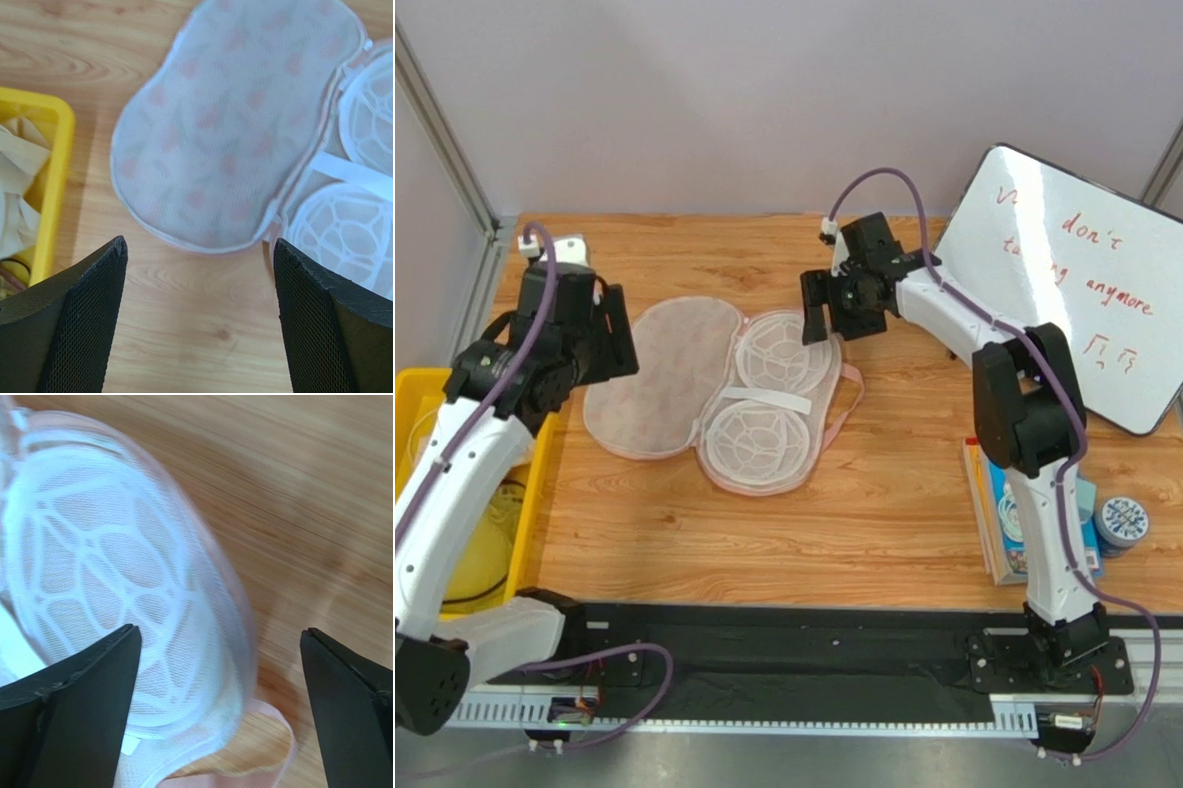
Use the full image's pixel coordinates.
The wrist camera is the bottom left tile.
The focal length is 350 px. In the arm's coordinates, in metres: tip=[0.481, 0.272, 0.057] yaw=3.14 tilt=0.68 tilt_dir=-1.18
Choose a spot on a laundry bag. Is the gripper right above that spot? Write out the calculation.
Laundry bag: at (113, 592)
Where the gripper would land: (239, 606)
Gap right in the image ≈ -0.072 m
Gap up in the image ≈ 0.004 m
Image right, in the arm's axes = (cos(yaw), sin(yaw)) = (cos(3.14), sin(3.14)) = (-1.000, 0.002)
Image up, in the arm's axes = (-sin(yaw), cos(yaw)) = (-0.002, -1.000)
Move = gap right * image right + gap up * image up = -0.072 * (-1.000, 0.002) + 0.004 * (-0.002, -1.000) = (0.072, -0.004) m
Target = tip + move = (0.481, 0.272) + (0.072, -0.004) = (0.553, 0.268) m
Distance to move = sqrt(0.072^2 + (-0.004)^2) = 0.072 m
Lined up (within 0.02 m)? 0.072 >= 0.02, so no
